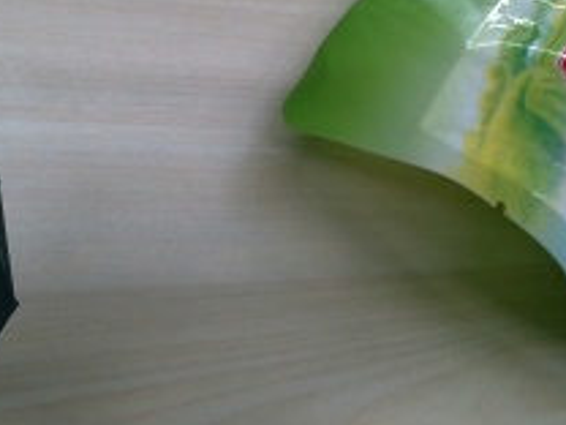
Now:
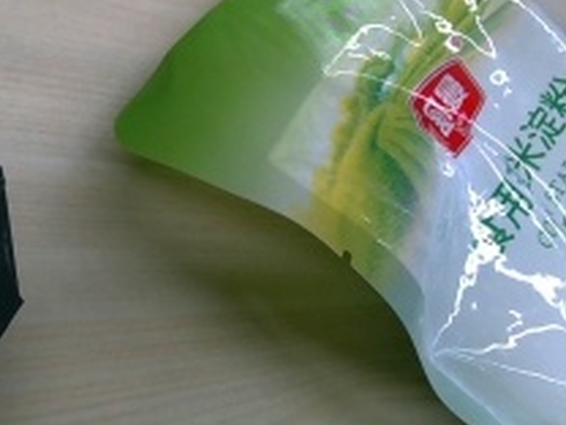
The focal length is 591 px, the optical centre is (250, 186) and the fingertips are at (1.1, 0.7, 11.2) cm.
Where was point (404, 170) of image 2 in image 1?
[554, 128]
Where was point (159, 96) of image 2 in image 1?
[316, 85]
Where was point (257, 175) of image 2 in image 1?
[410, 141]
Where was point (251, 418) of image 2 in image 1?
[422, 367]
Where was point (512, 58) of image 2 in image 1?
out of view
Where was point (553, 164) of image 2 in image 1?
out of view
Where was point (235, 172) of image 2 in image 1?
[389, 140]
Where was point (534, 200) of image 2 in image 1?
out of view
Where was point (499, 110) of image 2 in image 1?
out of view
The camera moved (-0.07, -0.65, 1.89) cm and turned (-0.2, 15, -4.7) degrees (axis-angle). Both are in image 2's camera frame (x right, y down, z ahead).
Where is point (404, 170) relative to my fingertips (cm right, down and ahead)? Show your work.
Match in image 1: (554, 128)
Lens distortion: small, but the point shifts too little to triangulate reliably
Depth: about 14.9 cm
Right of the camera = (x - centre x) * depth / focal length = (404 - 250) * 14.9 / 591 = 3.9 cm
Down from the camera = (y - centre y) * depth / focal length = (170 - 186) * 14.9 / 591 = -0.4 cm
Offset = (right, down, depth) - fingertips = (3.9, -0.4, 14.9) - (1.1, 0.7, 11.2) = (2.8, -1.1, 3.7) cm
Is that point where the fingertips would close? no
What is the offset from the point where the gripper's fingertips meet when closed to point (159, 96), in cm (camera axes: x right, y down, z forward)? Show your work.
Match in image 1: (316, 85)
Lens distortion: small
With the camera's turn undone = (316, 85) rotated by (0.2, -15, 4.7) degrees = (169, 82)
Disparity in y = 82 - 96 = -14 px
Pixels from centre = 82 - 186 = -104 px
Depth = (focal length * move down - pixels from centre * move ahead) / disparity = (591 * (-0.65) - (-104) * 1.89) / (-14) = (-384.15 - (-196.56)) / (-14) = -187.59 / (-14) = 13.4 cm
Right of the camera = (x - centre x) * depth / focal length = (159 - 250) * 13.4 / 591 = -2.1 cm
Down from the camera = (y - centre y) * depth / focal length = (96 - 186) * 13.4 / 591 = -2.0 cm
Offset = (right, down, depth) - fingertips = (-2.1, -2.0, 13.4) - (1.1, 0.7, 11.2) = (-3.2, -2.7, 2.2) cm
Is that point where the fingertips would close? no
